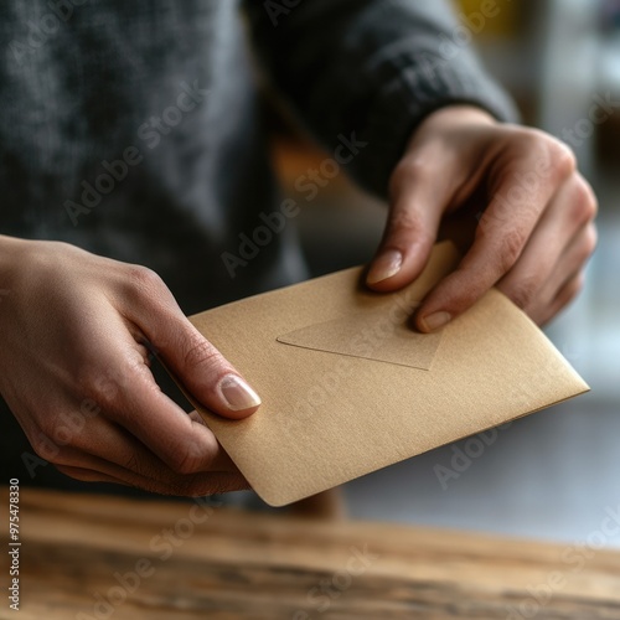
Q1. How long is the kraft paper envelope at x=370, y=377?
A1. 5.9 inches.

